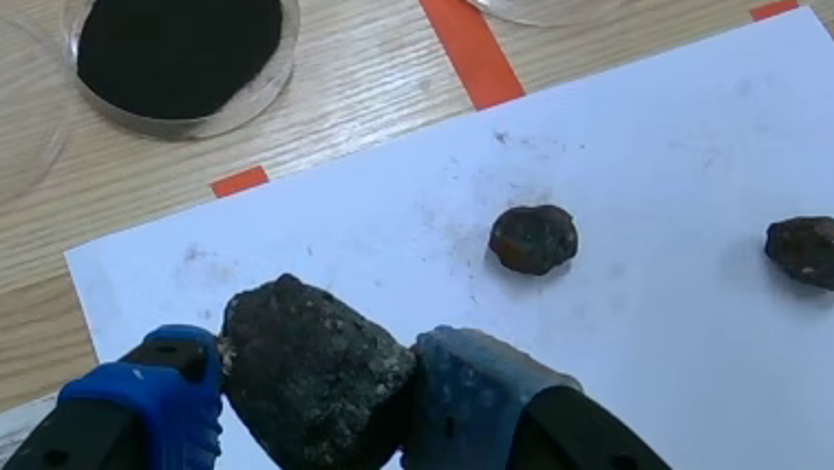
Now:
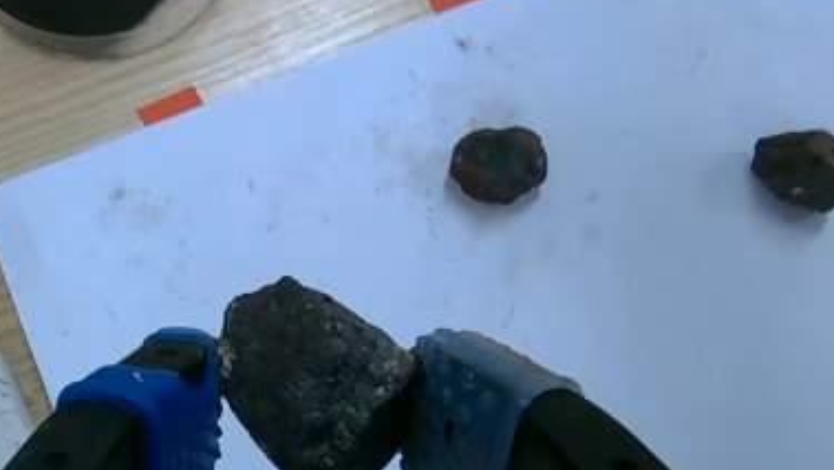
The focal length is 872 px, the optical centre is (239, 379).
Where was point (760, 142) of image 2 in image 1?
[772, 227]
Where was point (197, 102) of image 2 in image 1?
[264, 179]
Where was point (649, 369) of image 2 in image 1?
[674, 426]
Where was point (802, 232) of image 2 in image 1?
[813, 308]
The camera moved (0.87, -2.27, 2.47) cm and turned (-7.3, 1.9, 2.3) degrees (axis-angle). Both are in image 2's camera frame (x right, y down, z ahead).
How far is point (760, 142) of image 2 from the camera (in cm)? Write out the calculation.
In image 1: (772, 227)
Lens distortion: small
Without the rotation = (772, 227) rotated by (7.3, -1.9, -2.3) degrees = (741, 92)
Shift in y = 92 - 142 = -50 px
Pixels from centre = 92 - 379 = -287 px
Depth = (focal length · move down - pixels from centre · move ahead) / shift = (872 · (-2.27) - (-287) · 2.47) / (-50) = (-1979.44 - (-708.89)) / (-50) = -1270.55 / (-50) = 25.4 cm
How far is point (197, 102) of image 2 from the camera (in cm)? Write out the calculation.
In image 1: (264, 179)
Lens distortion: small
Without the rotation = (264, 179) rotated by (7.3, -1.9, -2.3) degrees = (225, 58)
Shift in y = 58 - 102 = -44 px
Pixels from centre = 58 - 379 = -321 px
Depth = (focal length · move down - pixels from centre · move ahead) / shift = (872 · (-2.27) - (-321) · 2.47) / (-44) = (-1979.44 - (-792.87)) / (-44) = -1186.57 / (-44) = 27.0 cm
